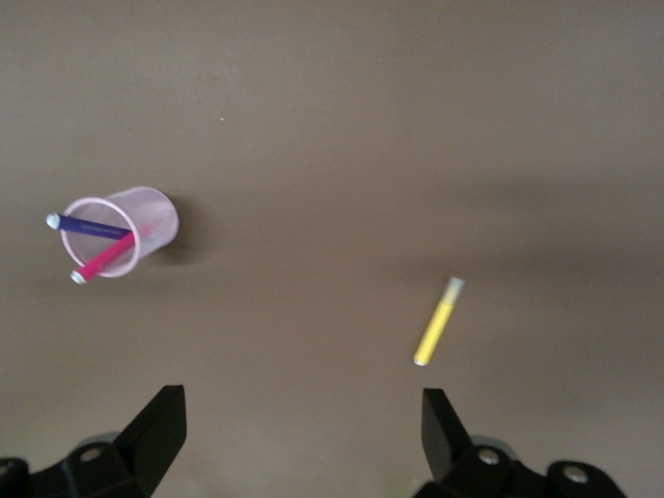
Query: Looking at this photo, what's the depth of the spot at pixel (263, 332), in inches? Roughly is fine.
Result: 22
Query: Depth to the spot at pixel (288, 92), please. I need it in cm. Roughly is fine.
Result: 47
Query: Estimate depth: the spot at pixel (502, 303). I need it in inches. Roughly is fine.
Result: 20
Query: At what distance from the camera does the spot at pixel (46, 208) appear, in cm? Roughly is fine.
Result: 54
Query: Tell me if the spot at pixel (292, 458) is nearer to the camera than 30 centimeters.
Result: No.
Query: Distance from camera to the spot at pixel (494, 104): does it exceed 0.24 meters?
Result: Yes.
